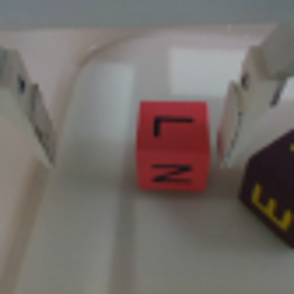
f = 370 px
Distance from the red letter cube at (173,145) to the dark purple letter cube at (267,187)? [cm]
Approximately 4.6 cm.
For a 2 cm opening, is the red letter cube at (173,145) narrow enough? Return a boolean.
False
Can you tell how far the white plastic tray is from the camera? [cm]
18.5 cm or so.
